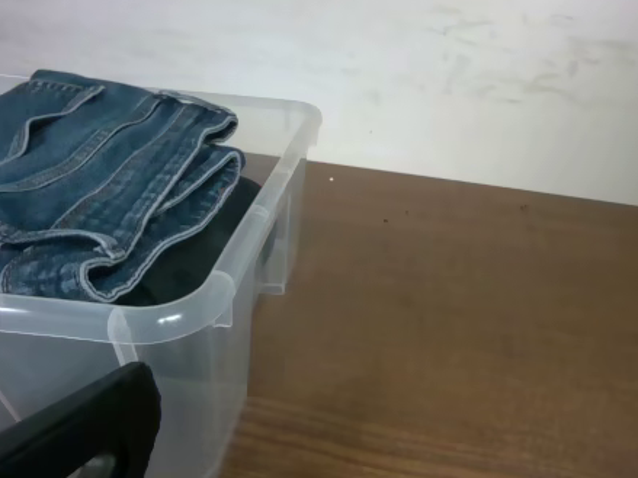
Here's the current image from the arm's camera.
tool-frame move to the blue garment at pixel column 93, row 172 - left by 17.3cm, down by 2.2cm and forward by 19.1cm
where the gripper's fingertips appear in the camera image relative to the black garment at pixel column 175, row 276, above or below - below
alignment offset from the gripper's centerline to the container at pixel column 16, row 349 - left by 14.3cm and down by 5.3cm
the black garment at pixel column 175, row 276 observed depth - 25.2cm
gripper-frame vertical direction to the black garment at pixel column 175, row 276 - down
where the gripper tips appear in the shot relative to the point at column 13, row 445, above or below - above
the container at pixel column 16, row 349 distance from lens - 18.3cm
